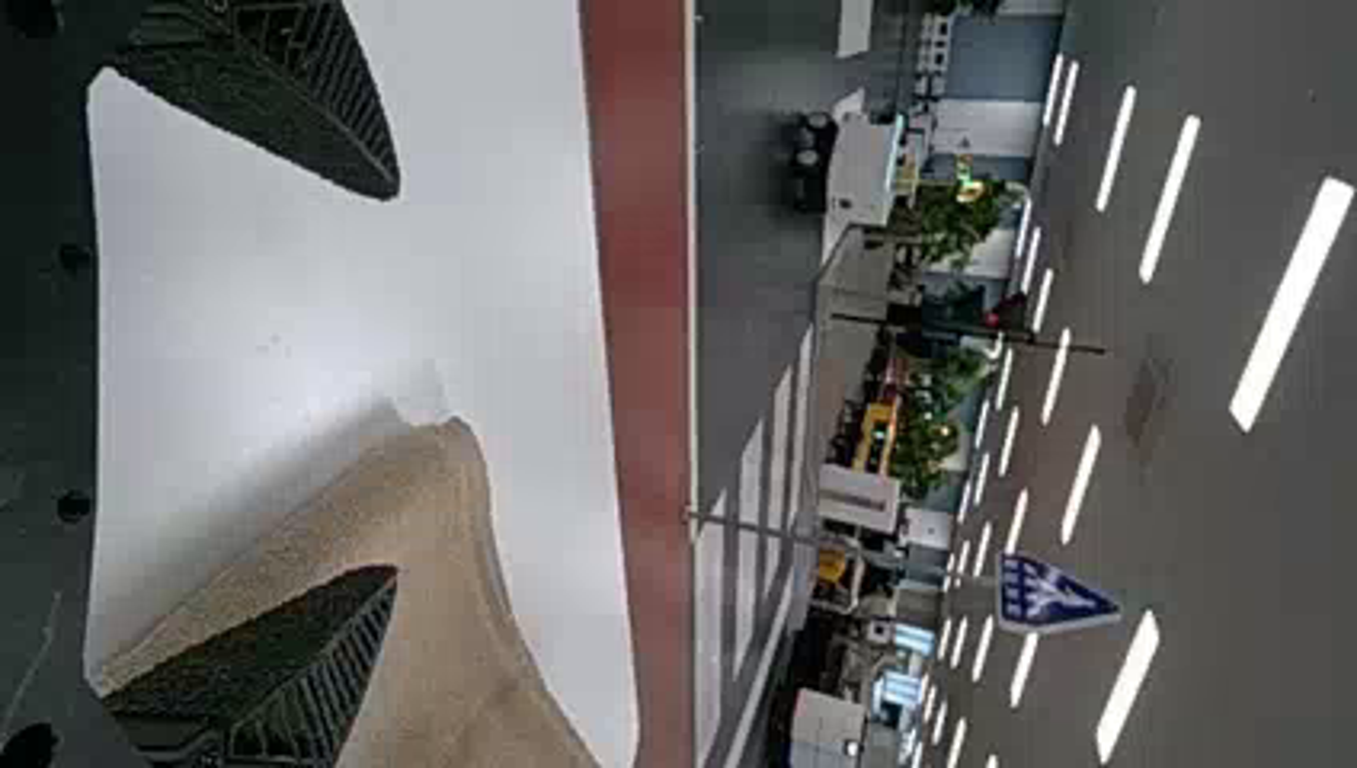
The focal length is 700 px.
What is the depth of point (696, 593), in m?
4.184
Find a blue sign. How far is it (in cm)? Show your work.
Position in the image: (1048, 590)
Edges: (1000, 593), (1102, 593)
Apparent span = 1102 − 1000 = 102 px
Actual span ≈ 43.7 cm
Depth = focal length × actual span / apparent span = 700 × 43.7 / 102 = 299.9 cm
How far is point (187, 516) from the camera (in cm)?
25.6
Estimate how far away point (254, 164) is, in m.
0.259
